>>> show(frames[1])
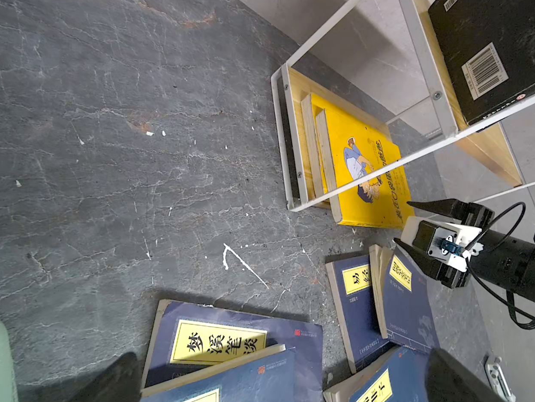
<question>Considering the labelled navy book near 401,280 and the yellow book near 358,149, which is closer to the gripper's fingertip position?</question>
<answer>The yellow book.</answer>
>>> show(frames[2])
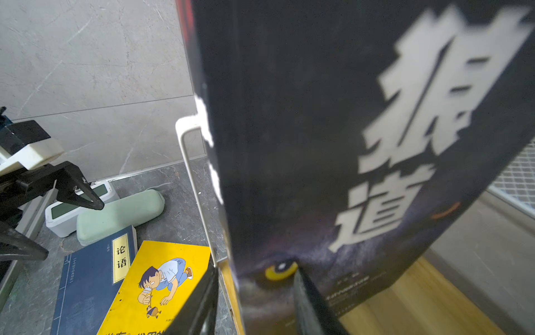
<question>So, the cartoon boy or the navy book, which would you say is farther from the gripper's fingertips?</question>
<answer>The navy book.</answer>
